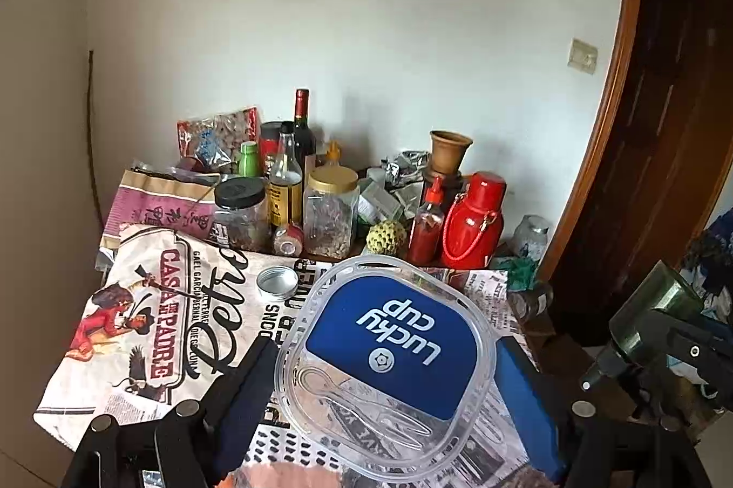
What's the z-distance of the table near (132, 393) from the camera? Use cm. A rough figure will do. 32 cm
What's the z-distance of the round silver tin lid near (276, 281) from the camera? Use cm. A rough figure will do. 53 cm
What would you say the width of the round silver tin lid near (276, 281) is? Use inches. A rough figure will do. 3 in
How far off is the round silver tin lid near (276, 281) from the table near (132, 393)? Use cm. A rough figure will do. 30 cm
